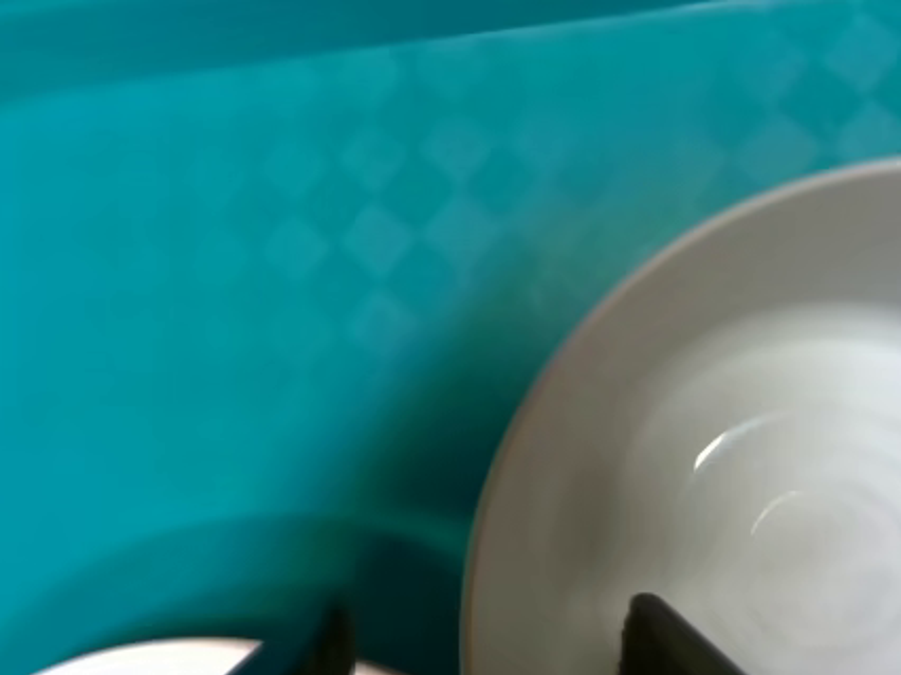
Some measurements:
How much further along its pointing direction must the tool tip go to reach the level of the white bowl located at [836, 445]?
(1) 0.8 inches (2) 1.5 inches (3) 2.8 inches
2
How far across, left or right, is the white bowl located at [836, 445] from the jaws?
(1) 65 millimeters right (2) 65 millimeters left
1
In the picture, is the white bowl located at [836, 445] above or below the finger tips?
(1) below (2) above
2
